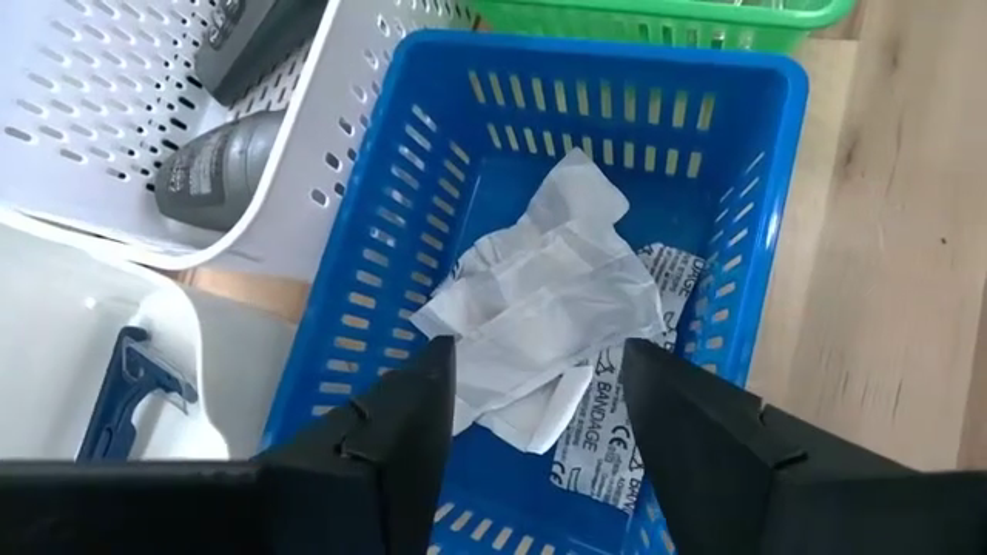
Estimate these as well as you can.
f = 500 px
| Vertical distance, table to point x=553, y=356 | 2 centimetres |
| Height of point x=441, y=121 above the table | 3 centimetres |
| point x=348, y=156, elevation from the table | 5 centimetres |
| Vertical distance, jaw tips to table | 6 centimetres |
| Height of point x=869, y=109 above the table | 0 centimetres |
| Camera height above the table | 17 centimetres |
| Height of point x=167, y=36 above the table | 3 centimetres |
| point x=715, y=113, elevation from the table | 4 centimetres |
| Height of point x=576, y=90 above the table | 4 centimetres |
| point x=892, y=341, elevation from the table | 0 centimetres |
